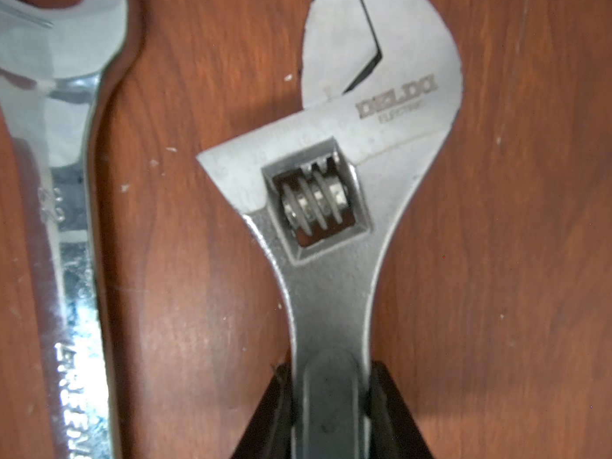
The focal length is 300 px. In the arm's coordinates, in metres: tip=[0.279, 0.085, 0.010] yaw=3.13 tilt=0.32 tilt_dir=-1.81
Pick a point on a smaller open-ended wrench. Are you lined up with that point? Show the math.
Smaller open-ended wrench: pixel (55, 58)
Where the gripper would land: (338, 384)
Error right in the picture ~ -0.071 m
Error up in the picture ~ 0.089 m
Picture right, in the arm's axes = (cos(yaw), sin(yaw)) = (cos(3.13), sin(3.13)) = (-1.000, 0.012)
Picture up, in the arm's axes = (-sin(yaw), cos(yaw)) = (-0.012, -1.000)
Move = error right * picture right + error up * picture up = -0.071 * (-1.000, 0.012) + 0.089 * (-0.012, -1.000) = (0.070, -0.090) m
Goal = tip + move = (0.279, 0.085) + (0.070, -0.090) = (0.349, -0.005) m
Distance to move = sqrt(0.070**2 + (-0.090)**2) = 0.114 m
Lined up (within 0.02 m)? 0.114 >= 0.02, so no
